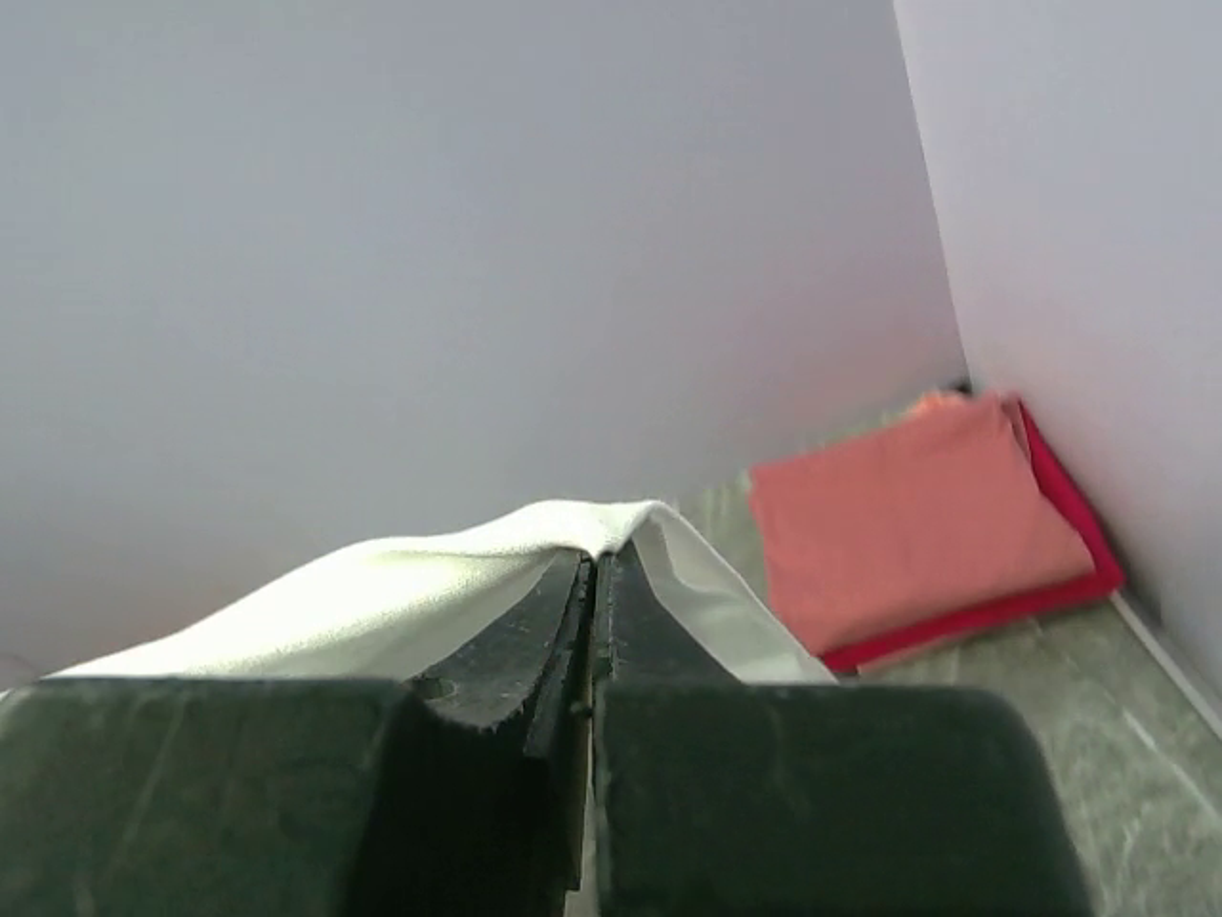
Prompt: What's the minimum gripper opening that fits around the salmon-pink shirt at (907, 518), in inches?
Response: 9.3 in

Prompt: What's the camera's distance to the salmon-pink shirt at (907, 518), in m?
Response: 0.654 m

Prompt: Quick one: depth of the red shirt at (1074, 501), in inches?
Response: 24.3 in

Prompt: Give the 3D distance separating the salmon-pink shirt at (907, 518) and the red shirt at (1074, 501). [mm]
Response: 132 mm

